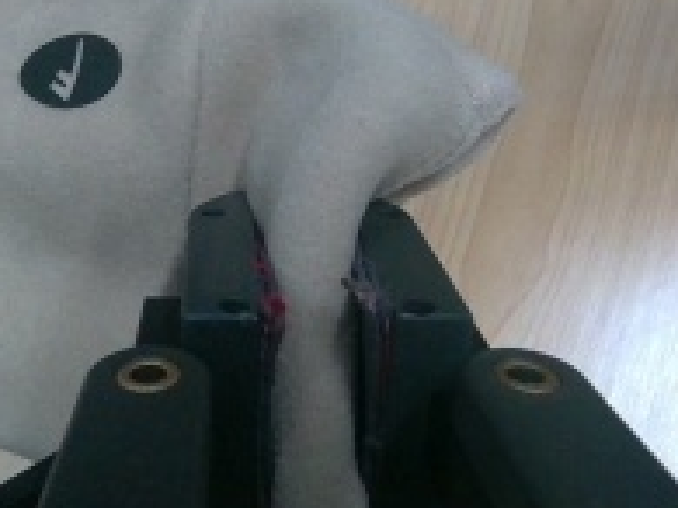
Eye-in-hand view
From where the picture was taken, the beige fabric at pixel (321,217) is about 96 millimeters away.
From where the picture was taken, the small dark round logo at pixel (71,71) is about 125 millimeters away.
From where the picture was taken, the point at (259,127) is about 117 millimeters away.
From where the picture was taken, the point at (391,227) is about 99 millimeters away.
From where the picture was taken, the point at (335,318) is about 91 millimeters away.
